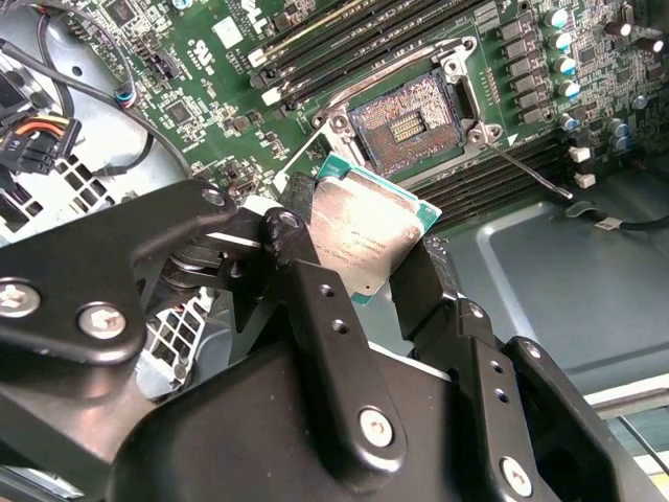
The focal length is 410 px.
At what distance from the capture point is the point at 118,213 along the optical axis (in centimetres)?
8.6

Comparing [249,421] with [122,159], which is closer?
[249,421]

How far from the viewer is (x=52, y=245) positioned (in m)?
0.072

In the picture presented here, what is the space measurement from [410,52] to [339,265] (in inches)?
5.69

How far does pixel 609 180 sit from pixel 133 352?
0.304 m

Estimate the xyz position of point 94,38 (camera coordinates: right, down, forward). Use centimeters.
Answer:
(-13.4, -11.8, 23.0)

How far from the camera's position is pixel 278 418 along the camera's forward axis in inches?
2.59

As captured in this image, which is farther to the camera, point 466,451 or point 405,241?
point 405,241

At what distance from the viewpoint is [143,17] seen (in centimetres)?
22.3

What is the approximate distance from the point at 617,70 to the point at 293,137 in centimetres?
19.3

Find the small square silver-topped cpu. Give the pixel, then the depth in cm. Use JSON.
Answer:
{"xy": [368, 222], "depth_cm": 14.4}

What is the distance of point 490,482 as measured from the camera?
2.56 inches

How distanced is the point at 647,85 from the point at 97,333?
0.992 ft

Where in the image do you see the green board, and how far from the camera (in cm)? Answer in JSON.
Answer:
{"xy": [209, 62], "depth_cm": 23.6}

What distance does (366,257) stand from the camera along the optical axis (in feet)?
0.498

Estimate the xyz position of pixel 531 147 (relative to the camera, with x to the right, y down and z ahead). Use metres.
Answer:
(0.127, -0.065, 0.263)

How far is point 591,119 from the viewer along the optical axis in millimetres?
252

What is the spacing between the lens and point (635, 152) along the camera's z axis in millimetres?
263

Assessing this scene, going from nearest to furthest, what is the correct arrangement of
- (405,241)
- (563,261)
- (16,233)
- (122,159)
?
(405,241) → (16,233) → (563,261) → (122,159)
